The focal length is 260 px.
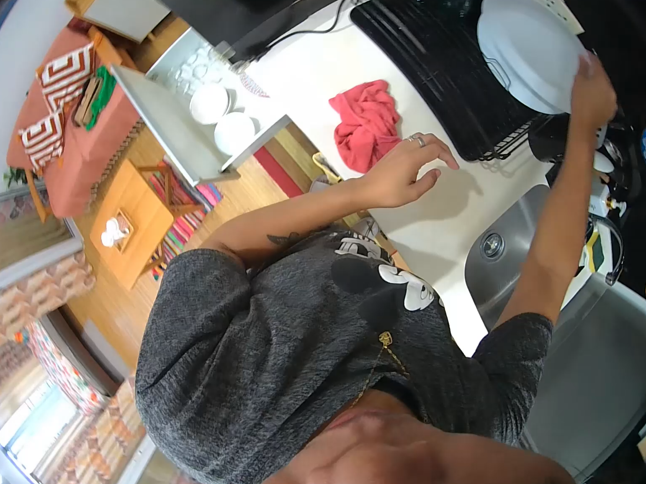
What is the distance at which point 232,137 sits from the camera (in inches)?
30.03

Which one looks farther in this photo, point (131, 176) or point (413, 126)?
point (131, 176)

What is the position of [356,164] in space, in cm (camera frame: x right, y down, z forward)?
(6.5, -14.8, 47.5)

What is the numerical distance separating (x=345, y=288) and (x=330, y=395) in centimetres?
10.7

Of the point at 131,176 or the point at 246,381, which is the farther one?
the point at 131,176

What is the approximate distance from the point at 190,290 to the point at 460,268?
539mm

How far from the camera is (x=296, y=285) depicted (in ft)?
0.79

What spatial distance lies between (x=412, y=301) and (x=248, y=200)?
1.29 metres

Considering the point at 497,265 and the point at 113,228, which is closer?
the point at 497,265

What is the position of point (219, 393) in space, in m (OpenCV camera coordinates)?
(-0.071, 0.104, 0.145)

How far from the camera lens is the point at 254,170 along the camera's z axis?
1377mm

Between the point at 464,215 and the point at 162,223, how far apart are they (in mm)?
1174

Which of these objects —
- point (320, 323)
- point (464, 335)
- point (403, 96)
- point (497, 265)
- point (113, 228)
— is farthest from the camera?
point (113, 228)

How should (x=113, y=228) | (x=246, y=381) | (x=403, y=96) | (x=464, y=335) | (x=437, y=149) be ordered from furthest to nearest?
(x=113, y=228) → (x=464, y=335) → (x=403, y=96) → (x=437, y=149) → (x=246, y=381)

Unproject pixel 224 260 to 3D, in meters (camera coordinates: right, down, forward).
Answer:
(-0.103, 0.019, 0.256)

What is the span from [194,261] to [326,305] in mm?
141

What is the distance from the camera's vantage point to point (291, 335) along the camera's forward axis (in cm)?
18.5

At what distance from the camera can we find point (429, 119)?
448 millimetres

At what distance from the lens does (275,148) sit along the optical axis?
1.34 m

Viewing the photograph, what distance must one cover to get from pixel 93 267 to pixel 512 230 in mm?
2872

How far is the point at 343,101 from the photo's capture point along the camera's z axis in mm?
428

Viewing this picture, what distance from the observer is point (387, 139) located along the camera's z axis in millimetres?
441

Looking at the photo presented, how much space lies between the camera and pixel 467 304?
551 millimetres
